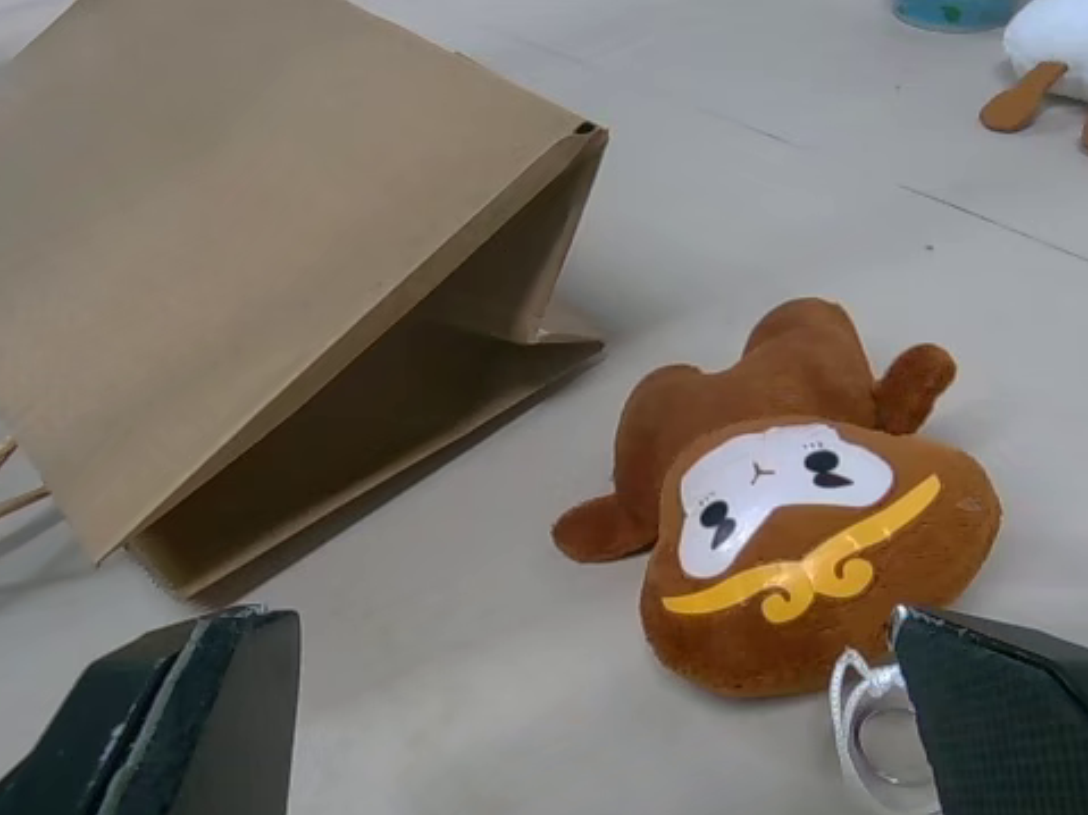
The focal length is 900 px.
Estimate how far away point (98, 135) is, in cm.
25.9
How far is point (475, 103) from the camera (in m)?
0.21
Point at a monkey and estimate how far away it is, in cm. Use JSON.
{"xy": [782, 507], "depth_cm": 16.6}
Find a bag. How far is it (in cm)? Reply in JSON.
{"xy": [237, 246], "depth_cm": 21.6}
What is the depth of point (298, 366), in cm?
19.1
